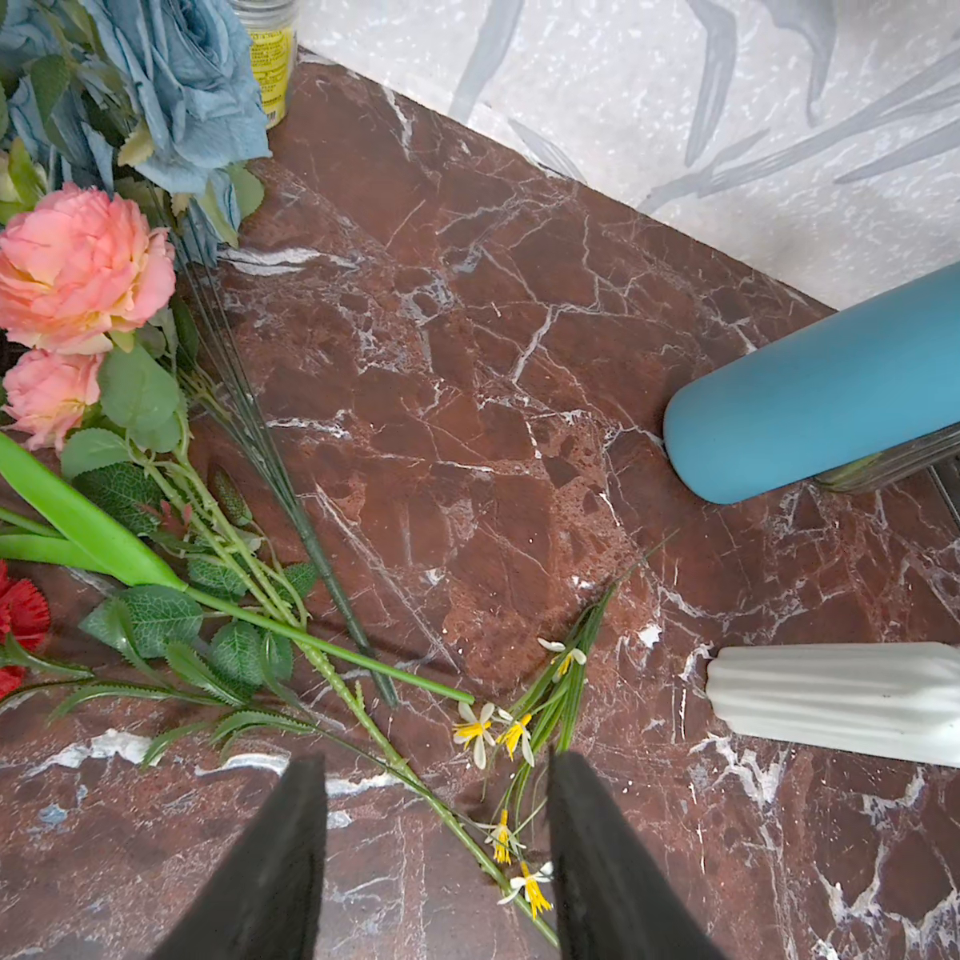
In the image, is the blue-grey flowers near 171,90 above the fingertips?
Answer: yes
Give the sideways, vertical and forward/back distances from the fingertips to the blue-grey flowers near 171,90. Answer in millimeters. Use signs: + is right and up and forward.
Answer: [-107, 121, 196]
